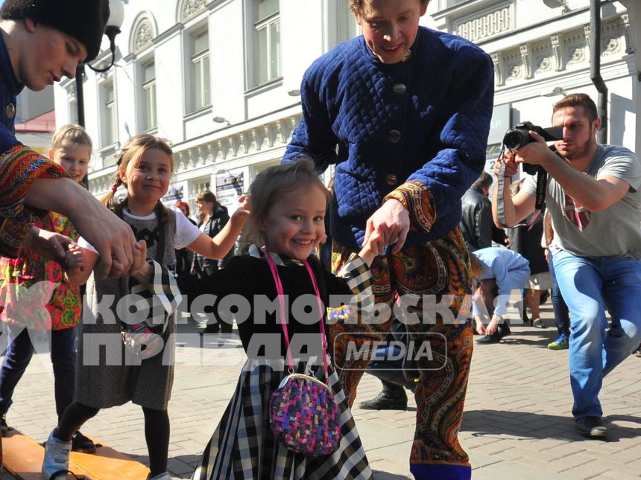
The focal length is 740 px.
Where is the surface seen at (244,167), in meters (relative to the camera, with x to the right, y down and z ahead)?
(-1.99, -1.84, 19.20)

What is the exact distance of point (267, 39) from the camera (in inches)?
759

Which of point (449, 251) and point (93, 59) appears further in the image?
point (449, 251)

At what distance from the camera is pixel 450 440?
2.77 metres

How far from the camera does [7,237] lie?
2185 mm

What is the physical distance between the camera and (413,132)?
9.24 feet

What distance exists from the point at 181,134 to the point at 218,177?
271 centimetres

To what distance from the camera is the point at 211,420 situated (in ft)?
16.2

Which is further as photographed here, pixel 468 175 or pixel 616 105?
pixel 616 105

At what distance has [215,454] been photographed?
214 cm

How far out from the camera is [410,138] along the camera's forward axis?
2.82 metres

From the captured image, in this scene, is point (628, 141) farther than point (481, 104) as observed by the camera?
Yes

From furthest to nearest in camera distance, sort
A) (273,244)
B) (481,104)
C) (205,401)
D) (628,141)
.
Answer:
(628,141)
(205,401)
(481,104)
(273,244)

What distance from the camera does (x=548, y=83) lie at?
1259cm

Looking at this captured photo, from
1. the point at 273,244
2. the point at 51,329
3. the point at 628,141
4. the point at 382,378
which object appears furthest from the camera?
the point at 628,141

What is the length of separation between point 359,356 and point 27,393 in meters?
4.22

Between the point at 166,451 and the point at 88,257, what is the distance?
1.14 meters

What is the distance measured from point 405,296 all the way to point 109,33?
1.68 m

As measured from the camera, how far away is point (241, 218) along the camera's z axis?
266cm

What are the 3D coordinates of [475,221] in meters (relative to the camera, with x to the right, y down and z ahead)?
(1.70, -0.18, 8.54)

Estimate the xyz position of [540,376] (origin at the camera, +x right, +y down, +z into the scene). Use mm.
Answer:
(1893, 1207, 6578)

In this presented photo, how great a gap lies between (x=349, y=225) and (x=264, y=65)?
17.1m

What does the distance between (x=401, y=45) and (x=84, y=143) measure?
2.05 metres
